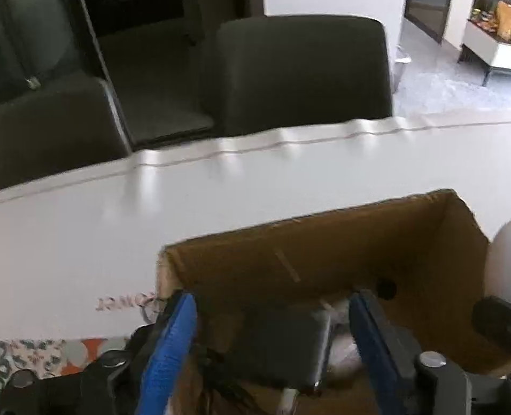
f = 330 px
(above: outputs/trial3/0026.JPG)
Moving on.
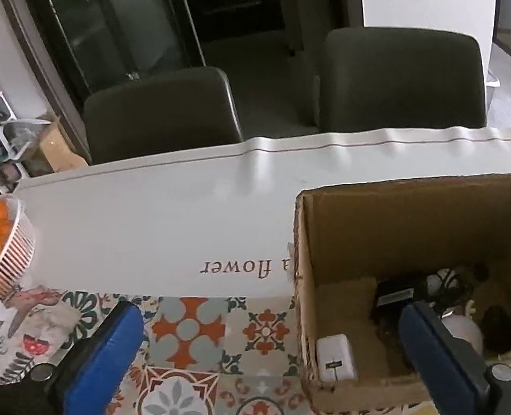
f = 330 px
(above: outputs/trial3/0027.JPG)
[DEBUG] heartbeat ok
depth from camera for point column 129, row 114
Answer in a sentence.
The estimated depth of point column 129, row 114 from the camera is 64.2 centimeters.
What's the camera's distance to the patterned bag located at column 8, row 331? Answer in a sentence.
The patterned bag located at column 8, row 331 has a depth from the camera of 32.0 centimeters.
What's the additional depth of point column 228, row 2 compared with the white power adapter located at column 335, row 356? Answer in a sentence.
Subtracting the depth of the white power adapter located at column 335, row 356 from that of point column 228, row 2 gives 247.3 centimeters.
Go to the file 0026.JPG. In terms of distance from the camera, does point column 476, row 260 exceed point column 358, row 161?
No.
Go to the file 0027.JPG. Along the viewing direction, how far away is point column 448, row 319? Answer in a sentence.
The estimated depth of point column 448, row 319 from the camera is 24.9 centimeters.
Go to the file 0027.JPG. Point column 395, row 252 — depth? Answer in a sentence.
The z-distance from the camera to point column 395, row 252 is 29.9 centimeters.
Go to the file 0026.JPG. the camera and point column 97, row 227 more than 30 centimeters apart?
Yes.
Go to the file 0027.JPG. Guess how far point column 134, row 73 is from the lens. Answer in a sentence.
From where the picture was taken, point column 134, row 73 is about 151.7 centimeters away.
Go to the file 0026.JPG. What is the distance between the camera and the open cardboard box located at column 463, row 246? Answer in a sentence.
From the lens, the open cardboard box located at column 463, row 246 is about 23.0 centimeters away.
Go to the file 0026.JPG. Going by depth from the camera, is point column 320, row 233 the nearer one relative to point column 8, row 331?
Yes.
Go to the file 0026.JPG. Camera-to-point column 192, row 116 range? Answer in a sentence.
The z-distance from the camera to point column 192, row 116 is 174.9 centimeters.
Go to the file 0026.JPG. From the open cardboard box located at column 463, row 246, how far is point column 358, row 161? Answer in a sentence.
The vector from the open cardboard box located at column 463, row 246 to point column 358, row 161 has a length of 26.4 centimeters.
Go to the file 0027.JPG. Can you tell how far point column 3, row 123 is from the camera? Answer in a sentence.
Point column 3, row 123 is at a depth of 141.7 centimeters.
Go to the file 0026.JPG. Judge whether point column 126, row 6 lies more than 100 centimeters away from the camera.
Yes.
